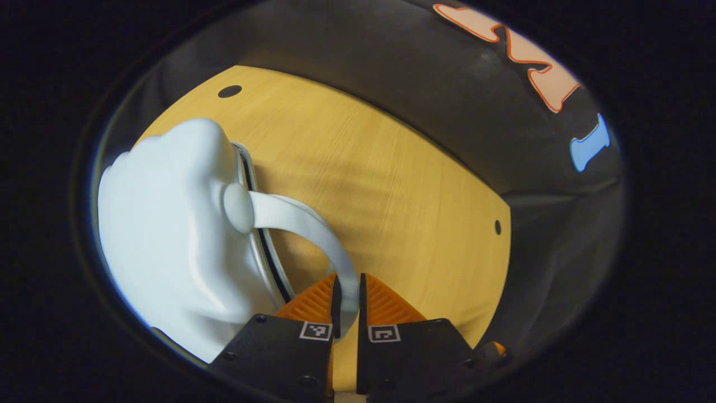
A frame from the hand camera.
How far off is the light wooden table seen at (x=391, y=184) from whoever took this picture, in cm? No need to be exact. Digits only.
33
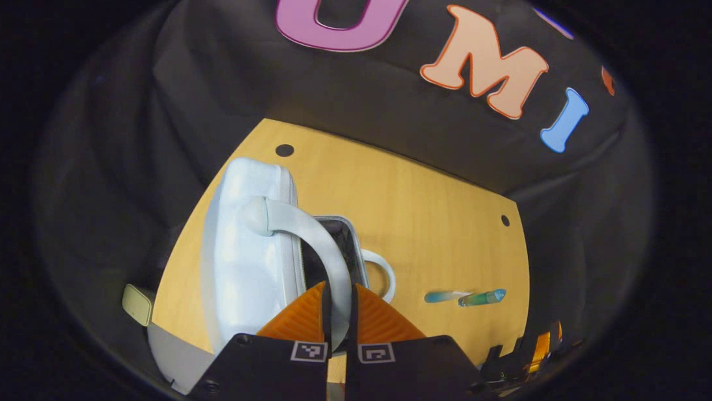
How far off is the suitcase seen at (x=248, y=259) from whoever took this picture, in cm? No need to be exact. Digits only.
13
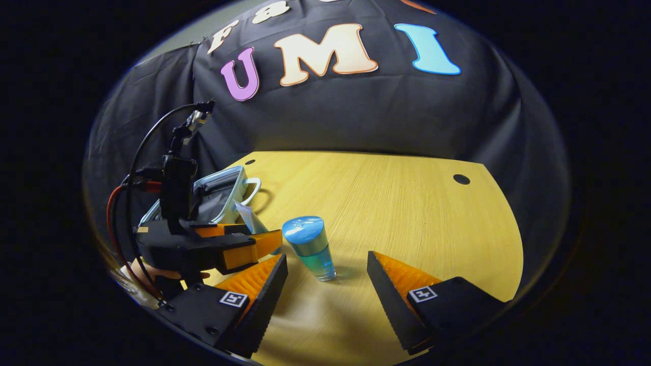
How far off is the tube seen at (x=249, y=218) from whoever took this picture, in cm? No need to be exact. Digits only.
24
